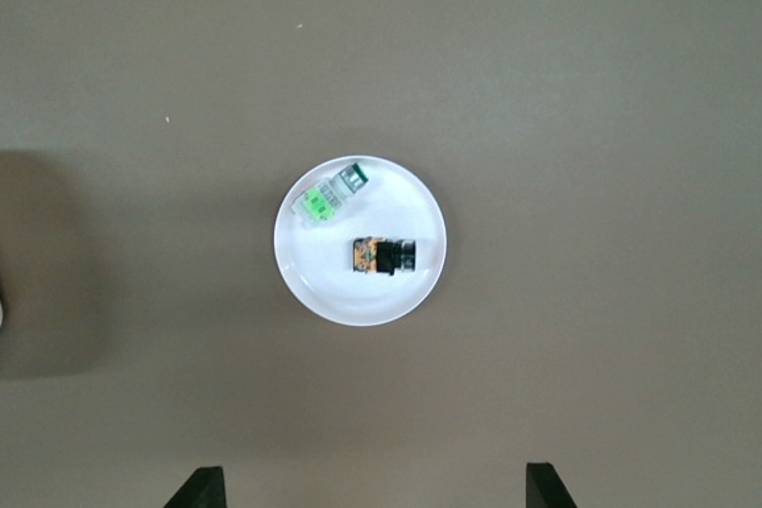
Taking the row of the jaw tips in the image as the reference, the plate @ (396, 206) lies above it.
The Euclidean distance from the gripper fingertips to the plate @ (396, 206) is 16.3 inches.
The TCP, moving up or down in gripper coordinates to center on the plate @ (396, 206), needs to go 4.0 inches up.
